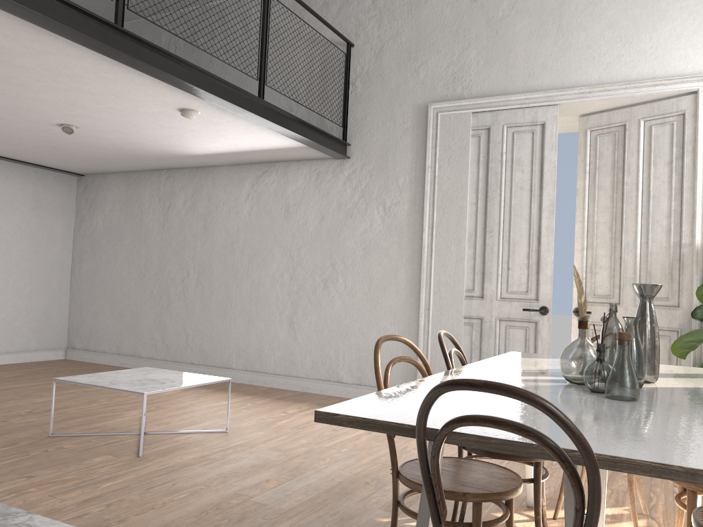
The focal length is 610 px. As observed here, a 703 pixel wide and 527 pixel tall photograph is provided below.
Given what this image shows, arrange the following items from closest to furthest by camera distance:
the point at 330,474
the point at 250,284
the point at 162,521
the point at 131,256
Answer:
the point at 162,521 < the point at 330,474 < the point at 250,284 < the point at 131,256

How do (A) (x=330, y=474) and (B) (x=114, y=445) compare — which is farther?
(B) (x=114, y=445)

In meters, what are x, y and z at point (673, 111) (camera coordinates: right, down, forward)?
(2.66, -1.30, 5.03)

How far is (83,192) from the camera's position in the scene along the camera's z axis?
8.14 m

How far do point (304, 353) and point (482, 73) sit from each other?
331 centimetres

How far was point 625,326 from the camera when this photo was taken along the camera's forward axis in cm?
222

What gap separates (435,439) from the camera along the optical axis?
1341 mm

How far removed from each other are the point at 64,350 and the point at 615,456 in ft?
26.8

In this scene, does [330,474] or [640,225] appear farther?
[640,225]

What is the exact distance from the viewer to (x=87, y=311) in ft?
26.2

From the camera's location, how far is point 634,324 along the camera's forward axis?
2.20 meters

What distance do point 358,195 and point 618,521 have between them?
398cm

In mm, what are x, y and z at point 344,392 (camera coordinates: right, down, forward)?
(-66, 1256, 6158)

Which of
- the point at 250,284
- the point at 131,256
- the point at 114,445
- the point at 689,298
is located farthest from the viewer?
the point at 131,256

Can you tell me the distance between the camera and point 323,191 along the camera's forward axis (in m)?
6.43

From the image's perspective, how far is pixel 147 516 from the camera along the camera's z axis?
9.21 ft

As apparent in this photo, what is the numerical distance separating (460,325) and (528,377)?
10.9 ft

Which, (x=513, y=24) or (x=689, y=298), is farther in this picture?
(x=513, y=24)

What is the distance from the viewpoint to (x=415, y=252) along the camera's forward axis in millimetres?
5918

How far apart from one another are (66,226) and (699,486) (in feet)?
25.8

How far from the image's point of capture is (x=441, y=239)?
5806mm

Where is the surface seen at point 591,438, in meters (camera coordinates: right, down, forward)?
(0.53, 0.38, 1.35)

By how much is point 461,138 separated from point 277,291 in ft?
8.27
